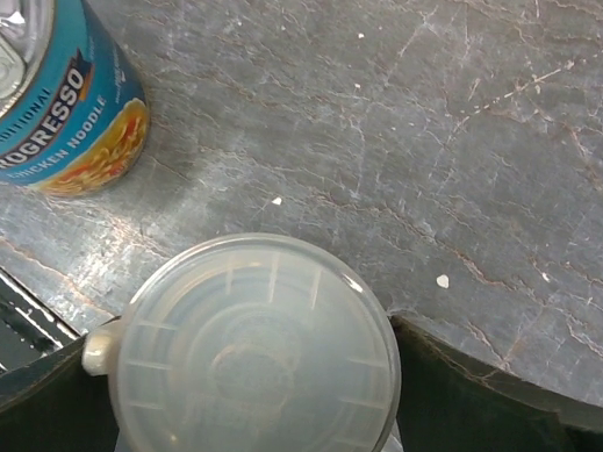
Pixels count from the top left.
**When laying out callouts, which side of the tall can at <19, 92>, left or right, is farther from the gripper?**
left

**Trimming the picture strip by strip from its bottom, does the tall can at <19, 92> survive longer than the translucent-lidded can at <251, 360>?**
yes

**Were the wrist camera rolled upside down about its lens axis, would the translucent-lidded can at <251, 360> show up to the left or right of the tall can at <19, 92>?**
left

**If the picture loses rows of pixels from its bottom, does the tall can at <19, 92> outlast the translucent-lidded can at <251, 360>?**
yes

